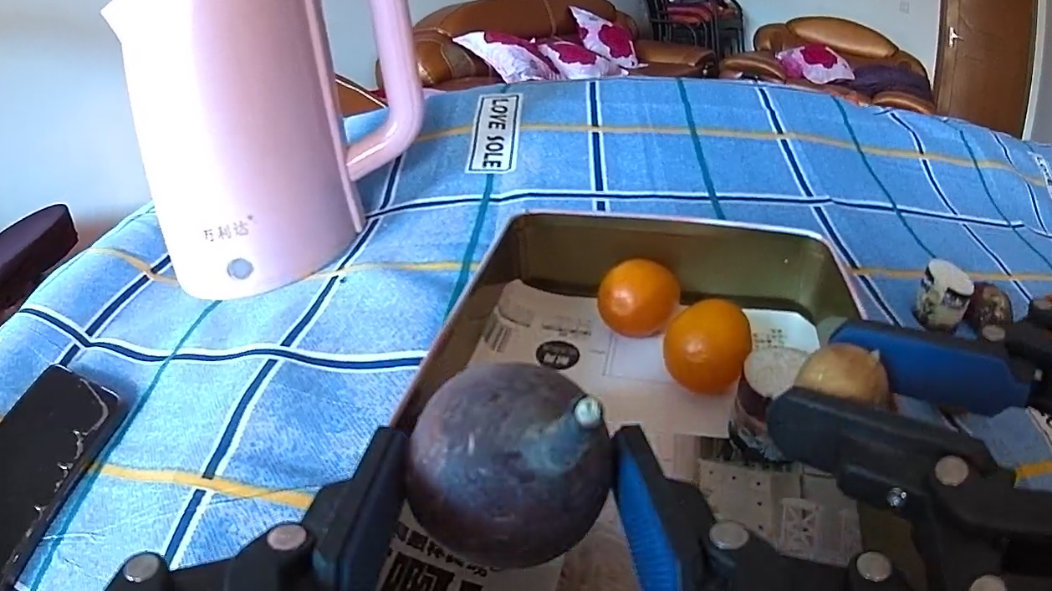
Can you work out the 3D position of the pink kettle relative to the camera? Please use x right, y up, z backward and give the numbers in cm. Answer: [-14.4, 8.3, -25.2]
